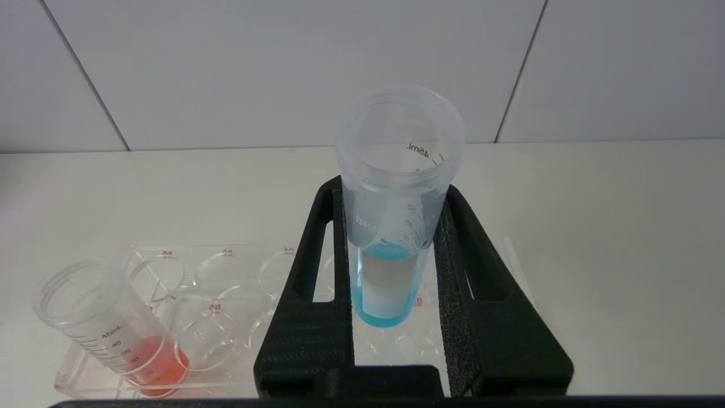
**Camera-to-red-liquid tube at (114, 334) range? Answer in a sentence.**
It's 17.4 cm away.

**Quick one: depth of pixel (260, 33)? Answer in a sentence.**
It's about 30.8 cm away.

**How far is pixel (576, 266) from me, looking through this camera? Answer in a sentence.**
I'd estimate 31.6 cm.

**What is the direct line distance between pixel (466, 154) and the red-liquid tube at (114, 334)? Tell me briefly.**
Somewhere around 35.4 cm.

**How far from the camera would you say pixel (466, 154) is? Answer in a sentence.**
The depth is 40.8 cm.

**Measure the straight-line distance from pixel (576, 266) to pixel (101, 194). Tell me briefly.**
45.2 cm

